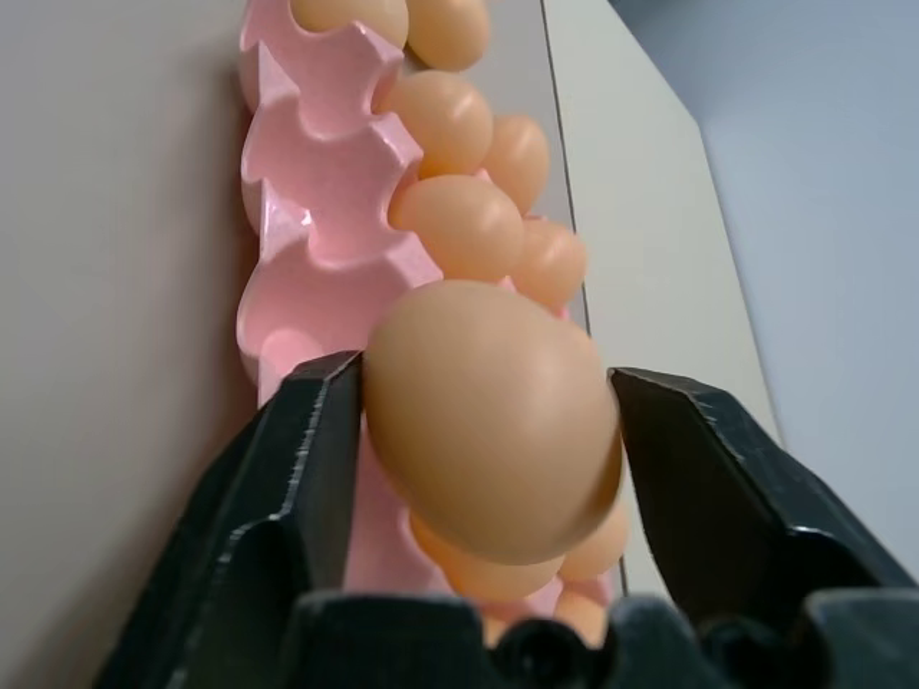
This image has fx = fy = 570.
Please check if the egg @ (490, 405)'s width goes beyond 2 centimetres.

yes

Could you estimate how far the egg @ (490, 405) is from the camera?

It's 3.3 inches away.

